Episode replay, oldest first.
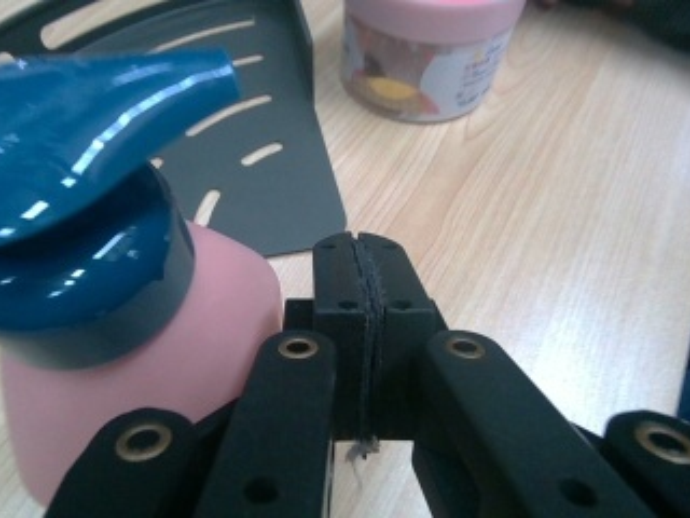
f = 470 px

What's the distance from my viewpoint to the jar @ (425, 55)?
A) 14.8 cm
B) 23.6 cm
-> B) 23.6 cm
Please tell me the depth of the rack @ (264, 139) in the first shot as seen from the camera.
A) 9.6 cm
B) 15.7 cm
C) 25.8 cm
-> C) 25.8 cm
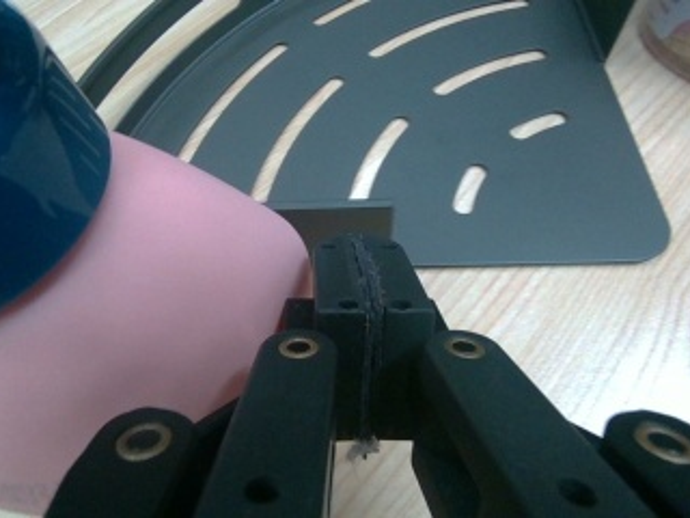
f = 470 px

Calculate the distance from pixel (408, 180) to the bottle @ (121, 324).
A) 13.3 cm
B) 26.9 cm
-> A) 13.3 cm
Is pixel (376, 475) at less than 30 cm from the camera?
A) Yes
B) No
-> A) Yes
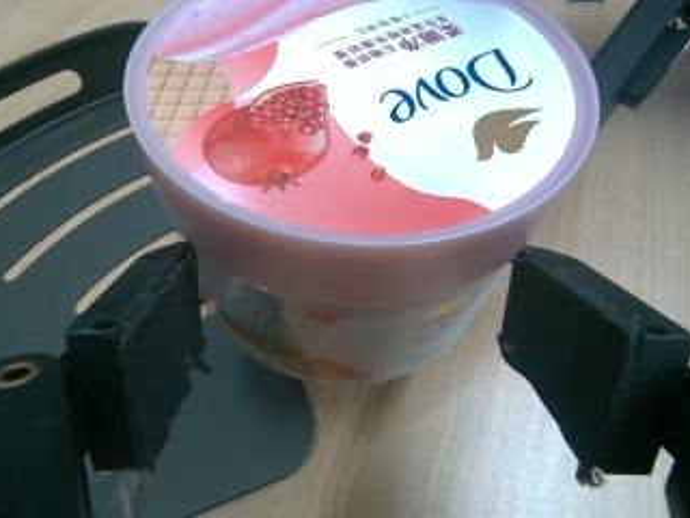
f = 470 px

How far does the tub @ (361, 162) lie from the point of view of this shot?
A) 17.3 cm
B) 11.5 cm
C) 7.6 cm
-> C) 7.6 cm
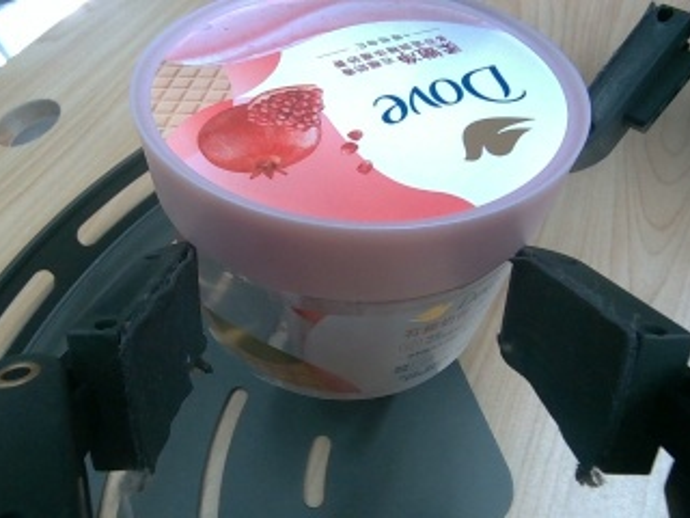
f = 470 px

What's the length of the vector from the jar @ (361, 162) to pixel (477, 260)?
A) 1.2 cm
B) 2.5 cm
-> B) 2.5 cm
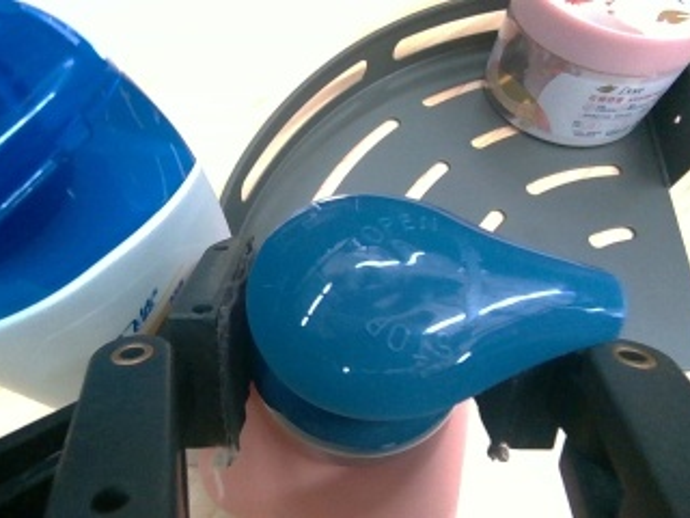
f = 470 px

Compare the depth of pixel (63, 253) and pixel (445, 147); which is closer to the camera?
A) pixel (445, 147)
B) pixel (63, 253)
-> B) pixel (63, 253)
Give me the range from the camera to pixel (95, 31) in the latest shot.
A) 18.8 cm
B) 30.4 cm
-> B) 30.4 cm
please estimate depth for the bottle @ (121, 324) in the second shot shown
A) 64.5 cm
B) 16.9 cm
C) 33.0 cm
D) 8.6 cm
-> D) 8.6 cm
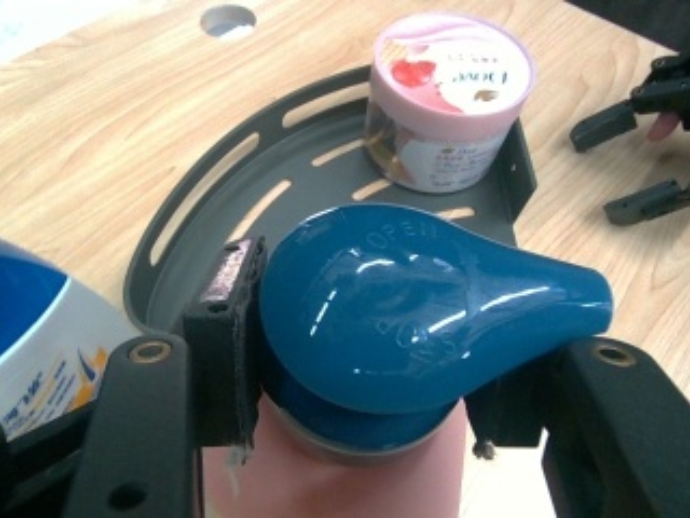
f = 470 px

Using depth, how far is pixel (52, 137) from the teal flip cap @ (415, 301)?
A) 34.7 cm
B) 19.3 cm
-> A) 34.7 cm
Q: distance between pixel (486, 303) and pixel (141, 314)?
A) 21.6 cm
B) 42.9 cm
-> A) 21.6 cm
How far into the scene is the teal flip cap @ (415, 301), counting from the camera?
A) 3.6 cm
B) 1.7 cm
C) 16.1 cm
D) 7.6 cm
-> D) 7.6 cm
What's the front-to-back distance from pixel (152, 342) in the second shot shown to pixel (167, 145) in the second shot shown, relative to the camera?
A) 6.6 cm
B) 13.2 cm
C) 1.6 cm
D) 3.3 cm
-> B) 13.2 cm
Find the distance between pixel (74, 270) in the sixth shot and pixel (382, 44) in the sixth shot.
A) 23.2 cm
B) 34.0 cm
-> A) 23.2 cm
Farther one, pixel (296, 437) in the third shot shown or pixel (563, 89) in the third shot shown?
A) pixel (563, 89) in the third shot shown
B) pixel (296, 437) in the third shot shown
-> B) pixel (296, 437) in the third shot shown
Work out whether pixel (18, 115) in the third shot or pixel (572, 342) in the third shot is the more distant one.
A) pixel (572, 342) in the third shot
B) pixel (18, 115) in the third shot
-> B) pixel (18, 115) in the third shot
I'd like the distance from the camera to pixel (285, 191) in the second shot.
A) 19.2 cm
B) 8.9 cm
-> A) 19.2 cm
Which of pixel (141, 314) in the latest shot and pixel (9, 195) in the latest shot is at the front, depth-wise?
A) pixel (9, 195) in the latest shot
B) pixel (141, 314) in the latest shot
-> B) pixel (141, 314) in the latest shot
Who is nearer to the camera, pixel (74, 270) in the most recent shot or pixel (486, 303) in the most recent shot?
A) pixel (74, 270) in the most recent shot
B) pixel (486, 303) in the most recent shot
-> B) pixel (486, 303) in the most recent shot
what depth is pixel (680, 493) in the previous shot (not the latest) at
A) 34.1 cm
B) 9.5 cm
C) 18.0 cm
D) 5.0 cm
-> D) 5.0 cm
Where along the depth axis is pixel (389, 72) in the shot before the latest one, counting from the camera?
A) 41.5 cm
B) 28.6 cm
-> B) 28.6 cm
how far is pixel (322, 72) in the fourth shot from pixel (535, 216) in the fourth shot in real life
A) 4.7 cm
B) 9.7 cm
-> A) 4.7 cm
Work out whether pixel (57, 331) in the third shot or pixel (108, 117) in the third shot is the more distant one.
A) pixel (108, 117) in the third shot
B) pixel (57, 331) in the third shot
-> A) pixel (108, 117) in the third shot
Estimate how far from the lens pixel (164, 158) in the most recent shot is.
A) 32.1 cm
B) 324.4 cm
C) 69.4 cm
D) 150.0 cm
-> A) 32.1 cm
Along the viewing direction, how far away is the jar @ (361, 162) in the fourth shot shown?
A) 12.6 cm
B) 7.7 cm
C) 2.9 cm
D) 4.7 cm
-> B) 7.7 cm
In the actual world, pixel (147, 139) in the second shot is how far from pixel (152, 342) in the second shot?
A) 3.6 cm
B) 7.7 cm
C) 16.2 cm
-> C) 16.2 cm
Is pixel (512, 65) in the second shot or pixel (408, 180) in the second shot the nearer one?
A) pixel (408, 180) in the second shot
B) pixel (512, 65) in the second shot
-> A) pixel (408, 180) in the second shot
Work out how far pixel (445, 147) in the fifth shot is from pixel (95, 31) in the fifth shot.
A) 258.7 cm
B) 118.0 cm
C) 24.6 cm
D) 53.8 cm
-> C) 24.6 cm
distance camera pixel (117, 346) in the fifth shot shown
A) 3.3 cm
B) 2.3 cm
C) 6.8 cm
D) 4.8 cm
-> C) 6.8 cm
